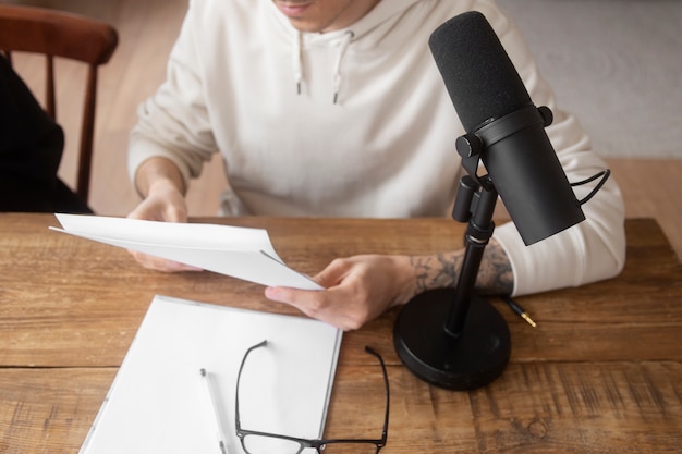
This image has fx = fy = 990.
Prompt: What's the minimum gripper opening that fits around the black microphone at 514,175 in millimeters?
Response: Around 114 millimeters.

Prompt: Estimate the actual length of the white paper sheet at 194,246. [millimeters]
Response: Around 267 millimeters.

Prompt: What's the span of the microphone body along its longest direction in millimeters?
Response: Around 207 millimeters.

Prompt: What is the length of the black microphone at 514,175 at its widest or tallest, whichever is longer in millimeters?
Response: Around 328 millimeters.

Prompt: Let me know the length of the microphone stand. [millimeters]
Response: Around 231 millimeters.

